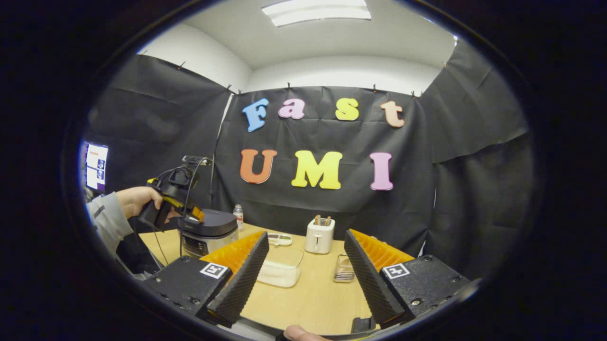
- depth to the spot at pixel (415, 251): 82.7 centimeters
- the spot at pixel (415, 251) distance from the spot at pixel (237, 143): 187.6 centimeters
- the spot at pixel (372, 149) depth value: 104.6 centimeters
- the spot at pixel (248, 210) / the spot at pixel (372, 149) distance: 112.2 centimeters
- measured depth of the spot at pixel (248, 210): 115.3 centimeters
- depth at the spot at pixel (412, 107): 97.8 centimeters
